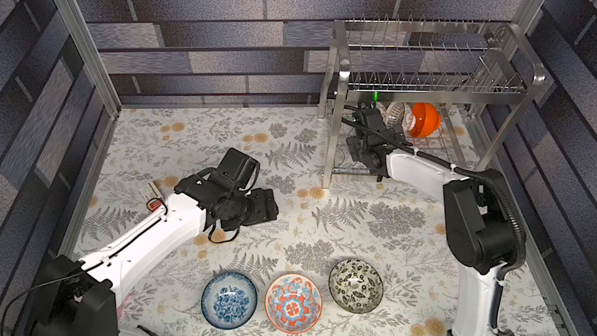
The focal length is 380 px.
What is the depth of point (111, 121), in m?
1.261
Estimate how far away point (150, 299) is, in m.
0.852
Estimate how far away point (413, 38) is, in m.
1.092
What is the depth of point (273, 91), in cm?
123.3
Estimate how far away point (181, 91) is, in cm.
123.4
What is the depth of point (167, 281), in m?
0.879
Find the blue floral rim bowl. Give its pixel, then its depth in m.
(229, 300), 0.839 m
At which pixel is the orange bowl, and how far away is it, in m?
(428, 117), 1.064 m
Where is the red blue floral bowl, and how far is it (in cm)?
(293, 304), 83.8 cm
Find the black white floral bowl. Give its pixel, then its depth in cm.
(356, 286), 86.1 cm
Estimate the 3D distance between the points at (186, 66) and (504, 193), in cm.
91.3
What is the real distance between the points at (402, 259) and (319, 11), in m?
0.676
